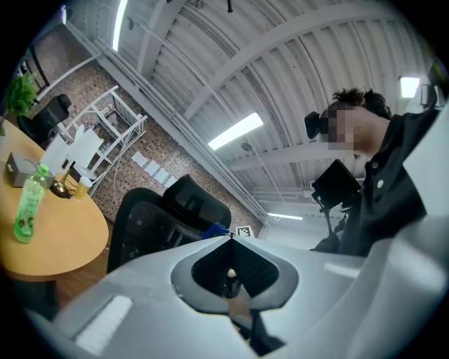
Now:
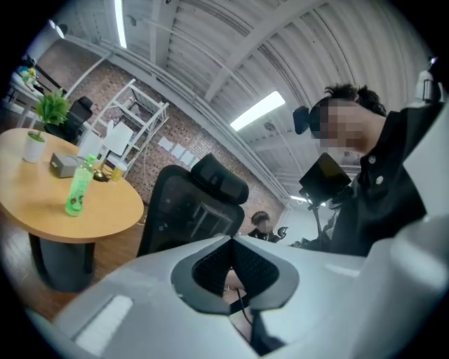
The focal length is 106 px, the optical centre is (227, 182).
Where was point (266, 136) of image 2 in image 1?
[242, 156]
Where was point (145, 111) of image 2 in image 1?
[122, 122]
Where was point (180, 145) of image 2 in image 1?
[155, 162]
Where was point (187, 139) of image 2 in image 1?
[163, 155]
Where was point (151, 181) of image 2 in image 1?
[121, 199]
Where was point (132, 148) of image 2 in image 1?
[104, 161]
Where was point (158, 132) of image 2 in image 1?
[133, 146]
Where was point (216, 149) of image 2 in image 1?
[192, 168]
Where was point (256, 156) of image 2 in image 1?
[233, 176]
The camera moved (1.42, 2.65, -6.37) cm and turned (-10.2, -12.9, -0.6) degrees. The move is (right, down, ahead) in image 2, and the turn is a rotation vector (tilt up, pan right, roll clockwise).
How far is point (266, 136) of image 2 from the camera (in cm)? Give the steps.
Same point in image 1: (242, 156)
Lens distortion: small
Corrected for the turn = (242, 156) rotated by (10.2, 12.9, 0.6) degrees = (270, 133)
Parallax in x = 270 − 266 = 4 px, too small to triangulate
Estimated depth ≈ 247.4 cm
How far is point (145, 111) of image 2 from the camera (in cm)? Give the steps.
Same point in image 1: (122, 122)
Lens distortion: too large to triangulate
Estimated depth ≈ 184.7 cm
